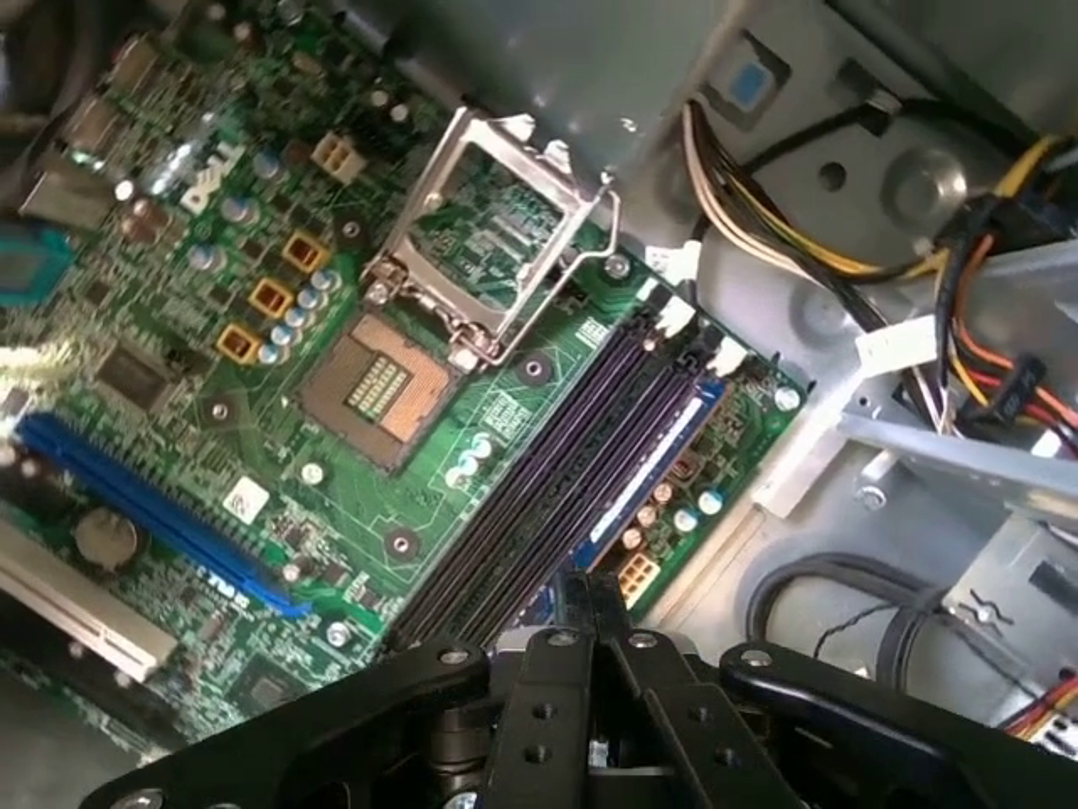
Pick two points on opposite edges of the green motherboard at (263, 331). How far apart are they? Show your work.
Real size ≈ 19.8 cm
Opposite edges: (84, 574), (433, 103)
Apparent size = sqrt((433 - 84)^2 + (574 - 103)^2) = 586 px
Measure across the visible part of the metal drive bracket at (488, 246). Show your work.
Real size ≈ 6.0 cm
Opposite edges: (438, 316), (552, 157)
Apparent size = sqrt((552 - 438)^2 + (316 - 157)^2) = 196 px
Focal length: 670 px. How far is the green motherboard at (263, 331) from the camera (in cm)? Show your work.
Depth = focal length * real size / apparent size = 670 * 19.8 / 586 = 22.6 cm
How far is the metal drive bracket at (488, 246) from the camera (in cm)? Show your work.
Depth = focal length * real size / apparent size = 670 * 6.0 / 196 = 20.5 cm
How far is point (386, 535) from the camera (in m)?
0.23
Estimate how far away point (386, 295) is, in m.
0.22
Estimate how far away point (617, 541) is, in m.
0.22
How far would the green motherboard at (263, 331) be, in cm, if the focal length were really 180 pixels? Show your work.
Depth = focal length * real size / apparent size = 180 * 19.8 / 586 = 6.1 cm
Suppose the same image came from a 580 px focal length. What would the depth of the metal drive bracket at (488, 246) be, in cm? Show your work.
Depth = focal length * real size / apparent size = 580 * 6.0 / 196 = 17.8 cm
